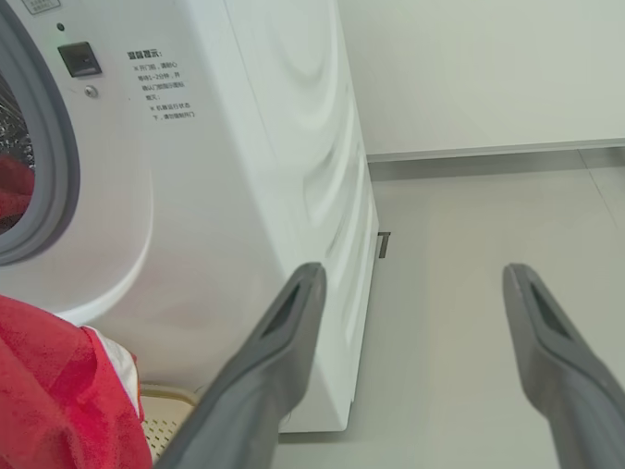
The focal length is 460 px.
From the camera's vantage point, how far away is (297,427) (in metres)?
0.550

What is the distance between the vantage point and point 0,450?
0.318 m

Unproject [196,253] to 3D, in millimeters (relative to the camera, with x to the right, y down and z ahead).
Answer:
(-97, 15, 399)

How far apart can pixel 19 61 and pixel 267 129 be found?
16.8cm

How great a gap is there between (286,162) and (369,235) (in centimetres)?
41.8

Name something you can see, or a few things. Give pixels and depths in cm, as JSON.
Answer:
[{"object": "white panel", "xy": [508, 24], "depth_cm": 81.5}]

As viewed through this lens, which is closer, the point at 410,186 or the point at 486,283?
the point at 486,283

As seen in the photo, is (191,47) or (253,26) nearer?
(191,47)

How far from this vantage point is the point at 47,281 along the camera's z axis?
1.575 ft

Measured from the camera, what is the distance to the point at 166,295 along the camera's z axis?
1.427 ft

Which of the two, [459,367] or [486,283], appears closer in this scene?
[459,367]

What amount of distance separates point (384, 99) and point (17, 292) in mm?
711

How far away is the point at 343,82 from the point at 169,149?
0.422 metres

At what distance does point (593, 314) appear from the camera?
62.2 centimetres

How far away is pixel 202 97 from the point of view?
0.319m

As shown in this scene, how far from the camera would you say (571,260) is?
0.730 m

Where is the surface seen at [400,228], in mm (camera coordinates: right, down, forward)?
(177, -17, 935)

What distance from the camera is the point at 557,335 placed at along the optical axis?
3.17 inches
